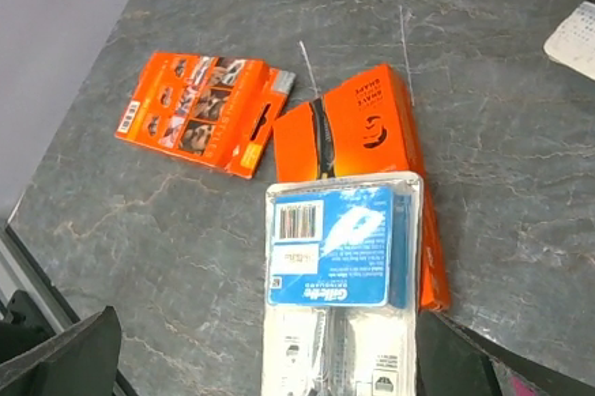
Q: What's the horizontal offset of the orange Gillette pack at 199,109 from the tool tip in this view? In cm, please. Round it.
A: Roughly 6 centimetres to the left.
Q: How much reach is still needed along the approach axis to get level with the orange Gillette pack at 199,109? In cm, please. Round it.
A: About 33 centimetres along the axis.
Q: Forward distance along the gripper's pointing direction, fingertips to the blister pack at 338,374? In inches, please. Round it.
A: 3 inches forward.
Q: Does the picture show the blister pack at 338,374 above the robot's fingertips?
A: No.
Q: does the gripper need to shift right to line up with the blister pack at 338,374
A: Yes.
